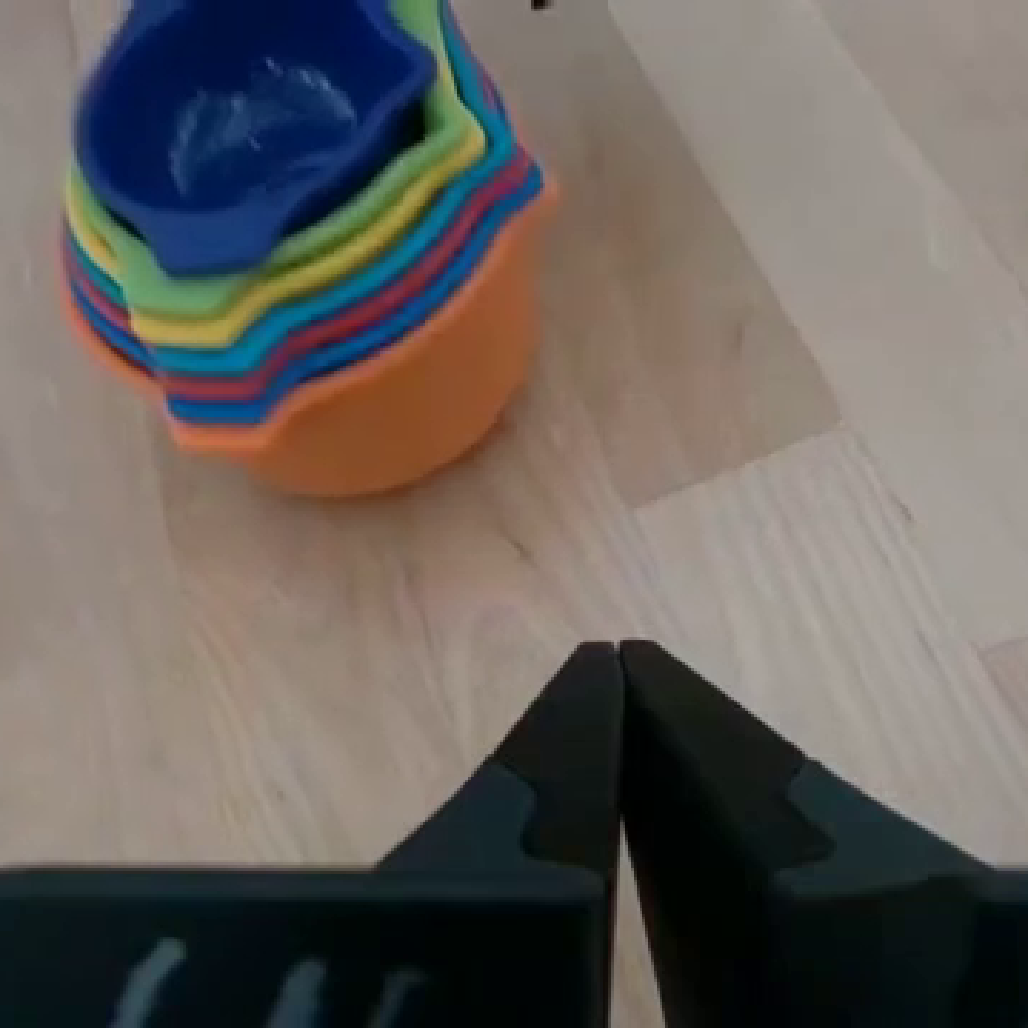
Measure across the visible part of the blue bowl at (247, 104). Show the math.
Real size ≈ 5.2 cm
Edges: (78, 138), (406, 138)
Size in the image = 406 - 78 = 328 px
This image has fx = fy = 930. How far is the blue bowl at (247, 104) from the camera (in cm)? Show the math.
Depth = focal length × real size / size in the image = 930 × 5.2 / 328 = 14.7 cm
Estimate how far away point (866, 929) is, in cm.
4.4
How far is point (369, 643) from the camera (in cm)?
18.0
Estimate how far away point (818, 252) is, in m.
0.200
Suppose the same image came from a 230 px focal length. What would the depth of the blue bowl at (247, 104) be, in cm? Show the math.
Depth = focal length × real size / size in the image = 230 × 5.2 / 328 = 3.6 cm
